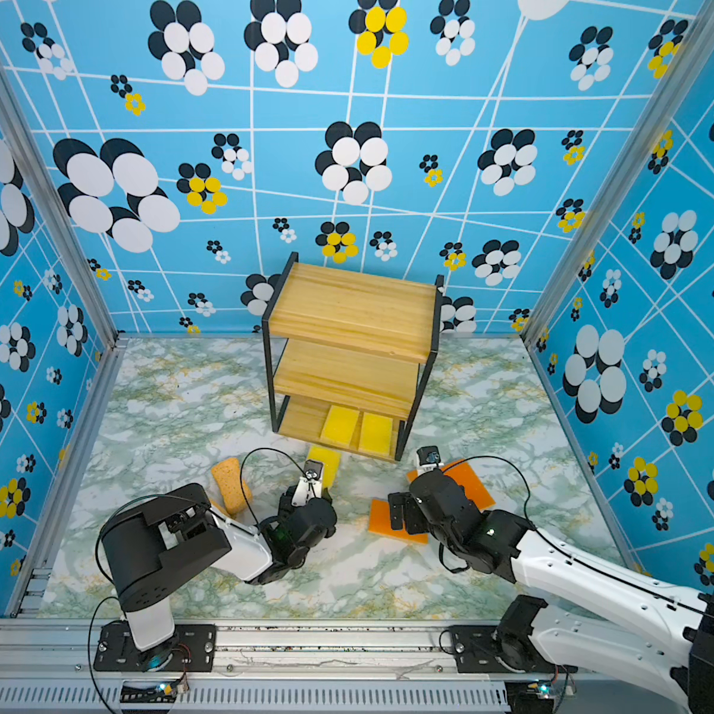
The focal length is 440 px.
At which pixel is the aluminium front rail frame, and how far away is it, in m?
(265, 666), 0.739 m
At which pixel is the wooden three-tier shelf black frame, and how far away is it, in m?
(335, 337), 0.755 m
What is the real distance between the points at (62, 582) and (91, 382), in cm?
52.1
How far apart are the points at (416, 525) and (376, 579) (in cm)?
15.7
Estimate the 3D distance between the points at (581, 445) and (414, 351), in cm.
62.8
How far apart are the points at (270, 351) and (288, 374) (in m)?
0.128
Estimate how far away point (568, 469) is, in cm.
97.0
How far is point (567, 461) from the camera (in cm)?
98.4
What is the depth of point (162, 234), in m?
1.032
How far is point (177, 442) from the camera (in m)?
1.017
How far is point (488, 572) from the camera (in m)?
0.584
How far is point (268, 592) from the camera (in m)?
0.818
